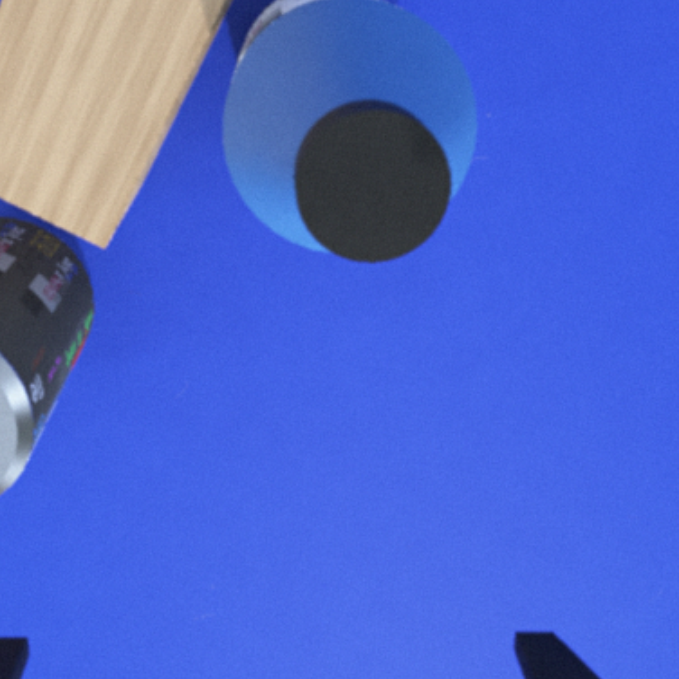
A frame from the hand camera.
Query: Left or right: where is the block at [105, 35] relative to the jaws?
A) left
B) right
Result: A
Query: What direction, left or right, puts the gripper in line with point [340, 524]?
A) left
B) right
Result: B
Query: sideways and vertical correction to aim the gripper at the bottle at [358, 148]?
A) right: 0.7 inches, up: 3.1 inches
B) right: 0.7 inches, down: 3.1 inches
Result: A
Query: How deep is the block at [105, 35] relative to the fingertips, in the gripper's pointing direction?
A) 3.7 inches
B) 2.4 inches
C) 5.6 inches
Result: C
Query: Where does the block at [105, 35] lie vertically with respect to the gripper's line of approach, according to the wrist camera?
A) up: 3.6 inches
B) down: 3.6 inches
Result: A
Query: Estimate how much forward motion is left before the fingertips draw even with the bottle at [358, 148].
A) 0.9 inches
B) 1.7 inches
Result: B
